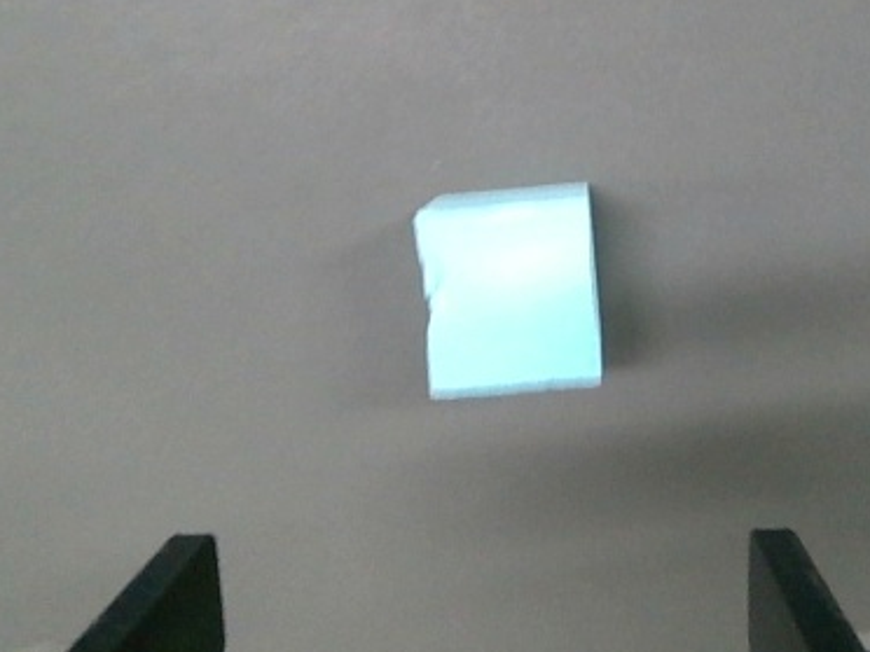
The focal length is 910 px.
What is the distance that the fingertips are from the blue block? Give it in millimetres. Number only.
132
